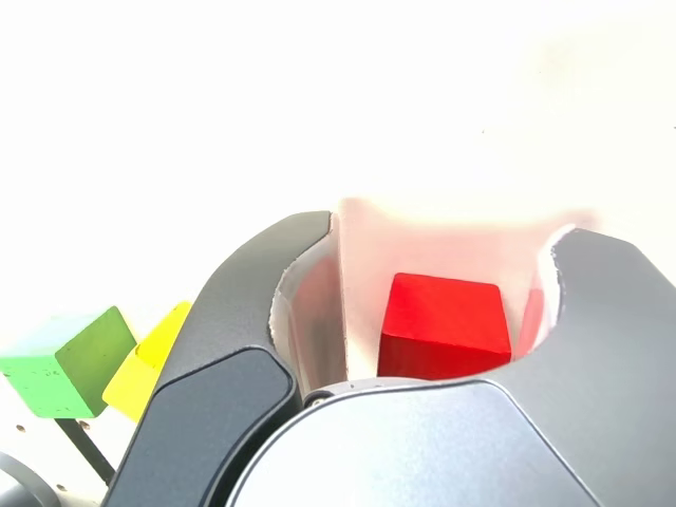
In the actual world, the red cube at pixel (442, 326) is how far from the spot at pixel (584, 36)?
~3.7 inches
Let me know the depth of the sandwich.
This photo doesn't show any sandwich.
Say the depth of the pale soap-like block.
I can't tell, because I don't see any pale soap-like block.
